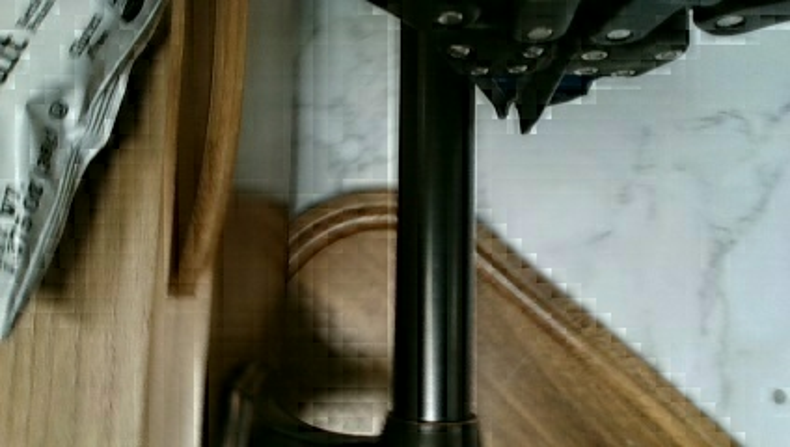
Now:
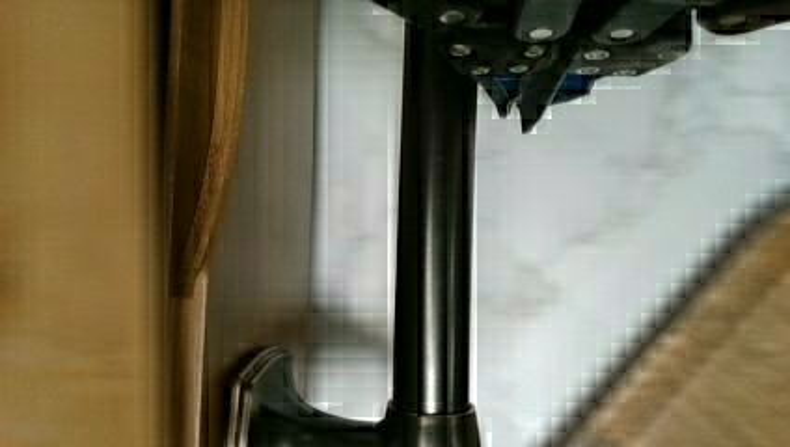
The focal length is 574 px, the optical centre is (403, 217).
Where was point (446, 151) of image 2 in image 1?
moved
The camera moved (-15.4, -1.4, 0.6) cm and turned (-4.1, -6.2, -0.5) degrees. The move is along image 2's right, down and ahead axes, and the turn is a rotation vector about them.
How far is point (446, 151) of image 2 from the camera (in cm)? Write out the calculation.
Match in image 1: it moved, so can't triangulate
Estimated depth ≈ 12.2 cm
